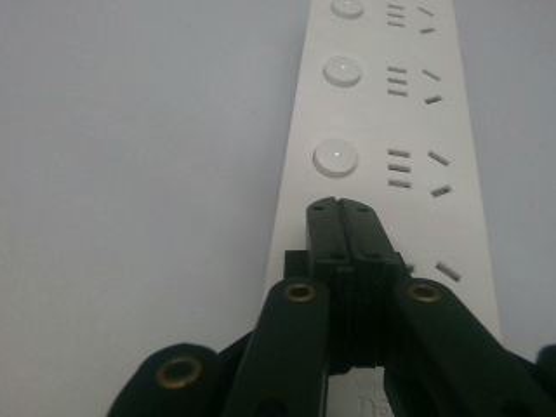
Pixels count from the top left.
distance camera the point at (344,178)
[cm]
12.7 cm

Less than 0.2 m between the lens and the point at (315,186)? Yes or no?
yes

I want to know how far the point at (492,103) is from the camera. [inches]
7.6 in

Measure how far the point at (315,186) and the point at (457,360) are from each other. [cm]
7.6 cm

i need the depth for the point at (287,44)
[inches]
7.9 in

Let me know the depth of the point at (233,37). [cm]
20.1 cm

